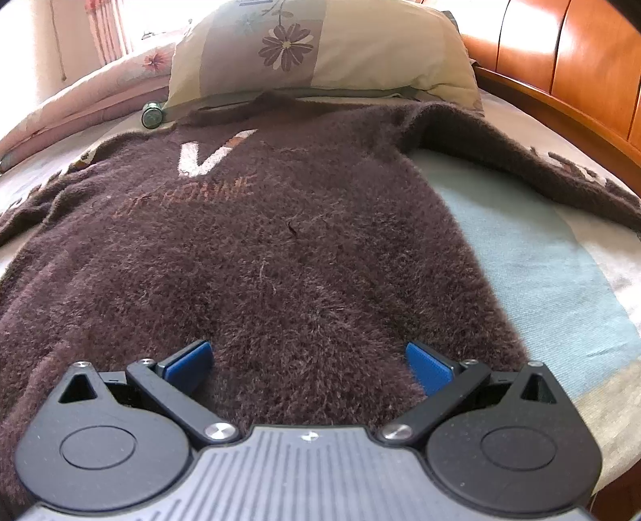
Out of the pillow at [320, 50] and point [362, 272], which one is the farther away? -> The pillow at [320, 50]
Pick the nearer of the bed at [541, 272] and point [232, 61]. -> The bed at [541, 272]
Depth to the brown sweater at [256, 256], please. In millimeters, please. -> 186 millimeters
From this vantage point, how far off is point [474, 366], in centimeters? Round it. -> 8 centimeters
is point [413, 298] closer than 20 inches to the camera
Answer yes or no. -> Yes
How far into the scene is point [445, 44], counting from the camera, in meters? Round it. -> 0.49 meters
